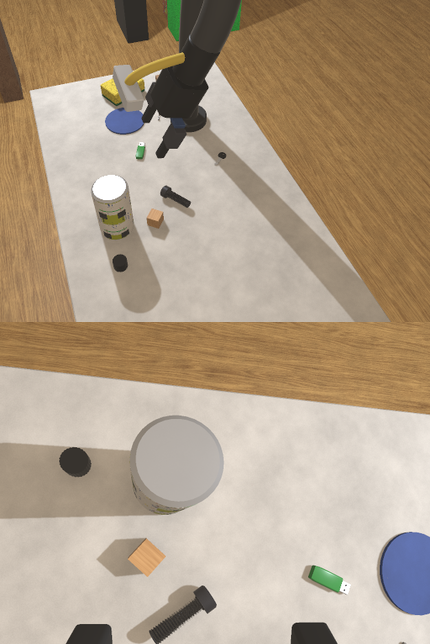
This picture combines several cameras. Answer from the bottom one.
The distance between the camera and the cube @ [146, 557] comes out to 299 mm.
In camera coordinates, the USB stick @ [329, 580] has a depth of 356 mm.
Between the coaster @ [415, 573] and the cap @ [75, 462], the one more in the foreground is the cap.
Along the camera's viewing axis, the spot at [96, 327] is 1102 mm out.
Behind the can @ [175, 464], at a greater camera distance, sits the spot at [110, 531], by 100 mm.
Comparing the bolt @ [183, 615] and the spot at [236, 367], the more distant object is the spot at [236, 367].
